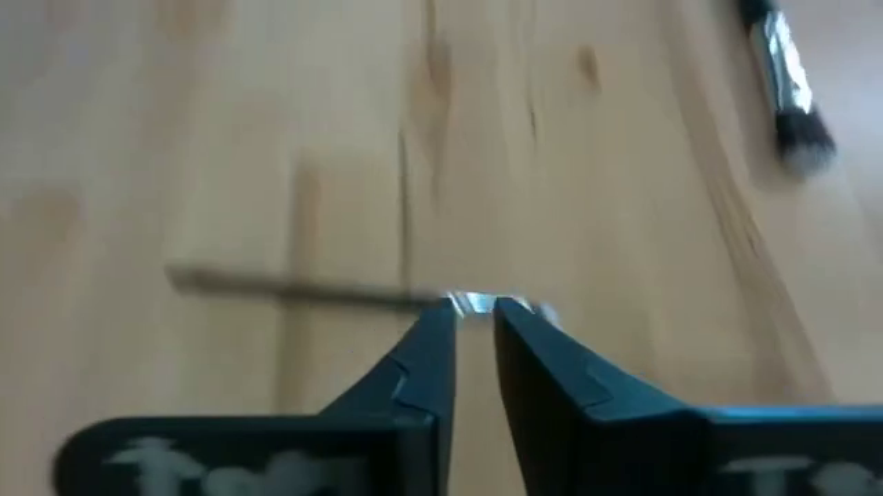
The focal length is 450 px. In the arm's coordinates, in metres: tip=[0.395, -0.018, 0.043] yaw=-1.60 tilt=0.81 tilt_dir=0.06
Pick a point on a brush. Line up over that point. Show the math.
Brush: at (805, 142)
Where the gripper would land: (482, 362)
Gap right in the image ≈ 0.128 m
Gap up in the image ≈ 0.079 m
Image right, in the arm's axes = (cos(yaw), sin(yaw)) = (cos(-1.60), sin(-1.60)) = (-0.029, -1.000)
Image up, in the arm's axes = (-sin(yaw), cos(yaw)) = (1.000, -0.029)
Move = gap right * image right + gap up * image up = 0.128 * (-0.029, -1.000) + 0.079 * (1.000, -0.029) = (0.075, -0.130) m
Target = tip + move = (0.395, -0.018) + (0.075, -0.130) = (0.470, -0.148) m
Length of the move = sqrt(0.075^2 + (-0.130)^2) = 0.150 m
Already lined up (within 0.02 m)? 0.150 >= 0.02, so no
